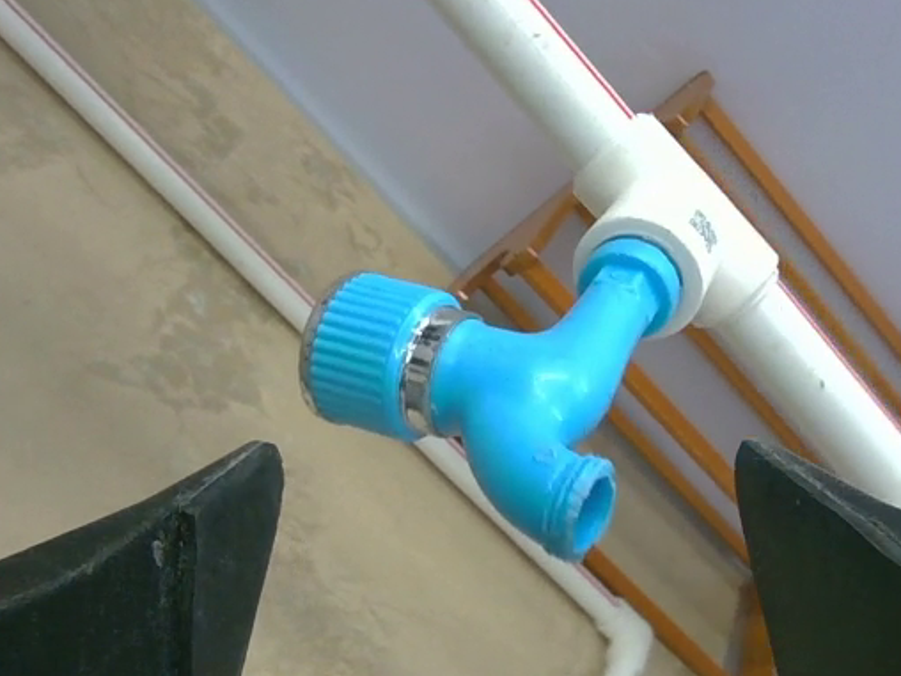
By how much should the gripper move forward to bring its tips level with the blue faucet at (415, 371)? 2.3 cm.
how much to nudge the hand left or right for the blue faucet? 2.0 cm left.
